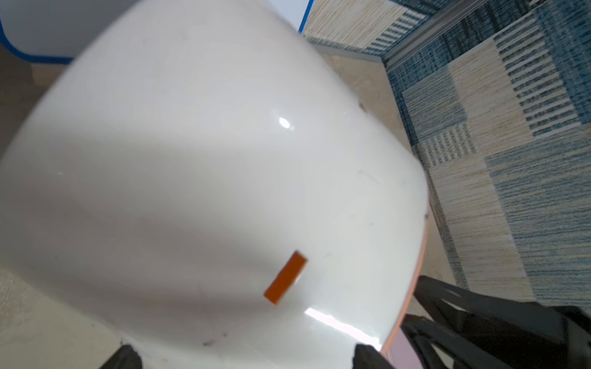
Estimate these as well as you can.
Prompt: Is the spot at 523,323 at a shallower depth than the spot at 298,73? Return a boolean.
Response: false

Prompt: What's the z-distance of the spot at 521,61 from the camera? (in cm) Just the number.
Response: 61.2

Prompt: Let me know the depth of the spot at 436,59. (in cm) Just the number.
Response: 71.7

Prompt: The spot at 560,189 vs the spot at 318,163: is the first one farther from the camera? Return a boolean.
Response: true

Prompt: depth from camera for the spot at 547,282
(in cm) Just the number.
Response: 60.5

